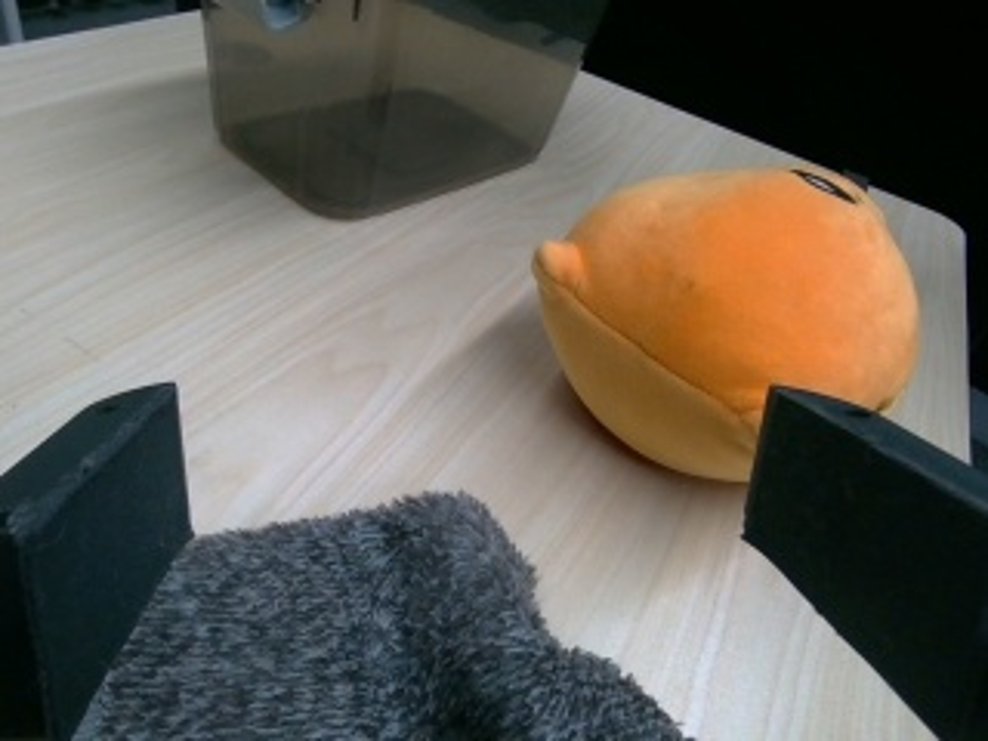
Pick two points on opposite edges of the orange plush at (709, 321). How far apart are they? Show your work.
True size ≈ 12.3 cm
Edge pixels: (575, 389), (890, 232)
Size in pixels = √((890 - 575)² + (389 - 232)²) = 352 px
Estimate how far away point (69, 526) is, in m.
0.068
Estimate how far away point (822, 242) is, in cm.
22.1
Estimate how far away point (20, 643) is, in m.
0.063
